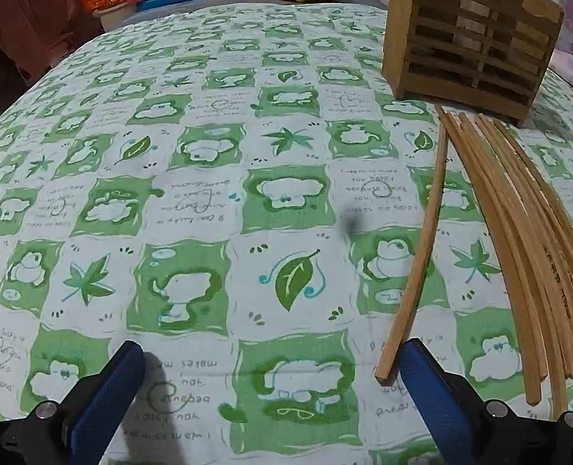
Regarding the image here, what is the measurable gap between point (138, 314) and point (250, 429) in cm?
6.4

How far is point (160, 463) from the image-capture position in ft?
0.263

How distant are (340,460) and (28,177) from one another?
25.6 centimetres

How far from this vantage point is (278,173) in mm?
167

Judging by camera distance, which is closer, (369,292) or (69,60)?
(369,292)

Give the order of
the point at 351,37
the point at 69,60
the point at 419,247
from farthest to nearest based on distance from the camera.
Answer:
the point at 69,60, the point at 351,37, the point at 419,247

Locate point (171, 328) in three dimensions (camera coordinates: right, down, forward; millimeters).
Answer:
(-45, 37, 113)

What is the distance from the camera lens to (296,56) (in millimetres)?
276

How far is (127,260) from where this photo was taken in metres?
0.132

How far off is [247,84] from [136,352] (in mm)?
213

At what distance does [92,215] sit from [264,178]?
0.097 m

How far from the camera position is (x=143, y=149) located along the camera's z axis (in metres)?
0.182

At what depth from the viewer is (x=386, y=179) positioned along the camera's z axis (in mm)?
168

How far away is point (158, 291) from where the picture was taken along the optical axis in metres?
0.122

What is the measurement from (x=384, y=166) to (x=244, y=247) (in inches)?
3.77

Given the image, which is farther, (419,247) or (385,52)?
(385,52)

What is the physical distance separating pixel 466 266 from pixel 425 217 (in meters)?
0.033

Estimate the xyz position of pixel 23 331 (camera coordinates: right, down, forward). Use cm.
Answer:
(-12.4, 4.4, 10.4)

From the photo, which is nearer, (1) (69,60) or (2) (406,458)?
(2) (406,458)

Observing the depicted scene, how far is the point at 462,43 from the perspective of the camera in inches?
7.38

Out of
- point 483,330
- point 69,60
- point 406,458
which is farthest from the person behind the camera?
point 69,60

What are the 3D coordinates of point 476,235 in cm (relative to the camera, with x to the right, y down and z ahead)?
(10.2, 0.0, 14.7)

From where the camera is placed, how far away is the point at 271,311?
12.0 cm
